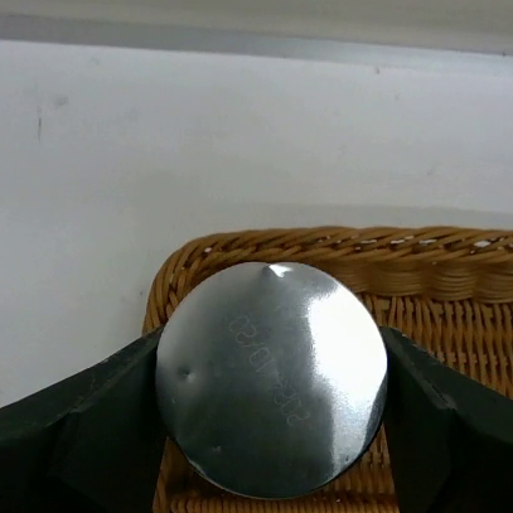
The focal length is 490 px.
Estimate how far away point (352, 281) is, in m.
0.27
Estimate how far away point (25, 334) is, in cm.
28.1
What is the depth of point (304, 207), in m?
0.31
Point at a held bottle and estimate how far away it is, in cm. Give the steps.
Pixel: (272, 377)
Edges: (271, 264), (271, 498)
Span in pixels = 498 - 264 = 234 px
True span ≈ 5.7 cm
Depth = focal length × true span / span in pixels = 490 × 5.7 / 234 = 11.9 cm
